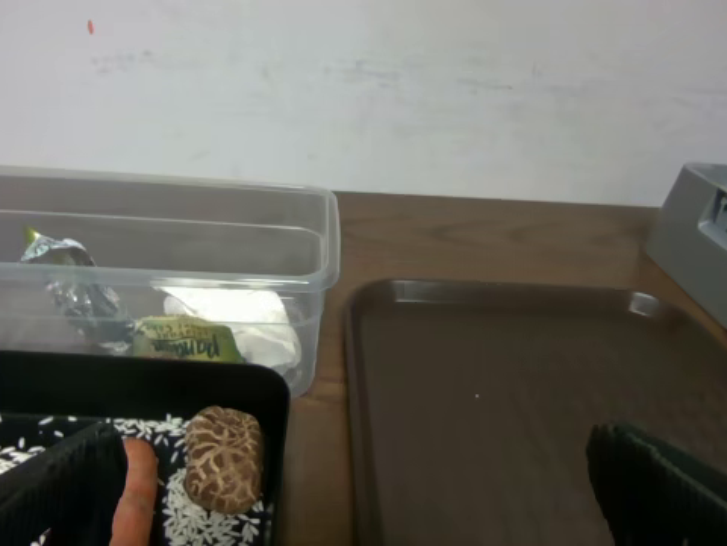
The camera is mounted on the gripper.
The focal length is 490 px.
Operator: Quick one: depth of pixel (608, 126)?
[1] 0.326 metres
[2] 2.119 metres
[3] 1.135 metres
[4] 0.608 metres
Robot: 4
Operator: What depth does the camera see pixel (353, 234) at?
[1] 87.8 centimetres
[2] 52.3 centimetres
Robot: 2
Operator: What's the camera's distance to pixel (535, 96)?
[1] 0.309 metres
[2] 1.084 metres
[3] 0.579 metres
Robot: 3
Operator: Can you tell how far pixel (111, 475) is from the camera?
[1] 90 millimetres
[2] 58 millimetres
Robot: 1
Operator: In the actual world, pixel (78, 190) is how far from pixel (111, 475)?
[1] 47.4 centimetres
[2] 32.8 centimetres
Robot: 2
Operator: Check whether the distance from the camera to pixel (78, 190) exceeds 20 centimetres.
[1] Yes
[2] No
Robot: 1
